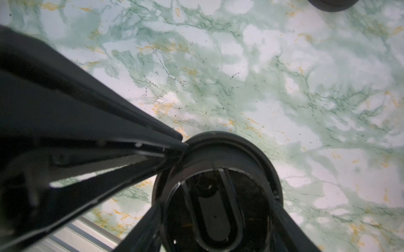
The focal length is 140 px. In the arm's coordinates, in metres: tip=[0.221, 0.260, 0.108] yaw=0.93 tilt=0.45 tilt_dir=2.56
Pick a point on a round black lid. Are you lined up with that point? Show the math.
Round black lid: at (218, 196)
Where the gripper would land: (211, 202)
Error right in the image ≈ 0.004 m
Error up in the image ≈ 0.012 m
Image right, in the arm's axes = (cos(yaw), sin(yaw)) = (cos(0.93), sin(0.93)) = (0.598, 0.802)
Image up, in the arm's axes = (-sin(yaw), cos(yaw)) = (-0.802, 0.598)
Move = error right · image right + error up · image up = 0.004 · (0.598, 0.802) + 0.012 · (-0.802, 0.598) = (-0.007, 0.010) m
Goal = tip + move = (0.221, 0.260) + (-0.007, 0.010) = (0.214, 0.270) m
Distance to move = √((-0.007)² + 0.010²) = 0.012 m
Lined up (within 0.02 m)? 0.012 < 0.02, so yes
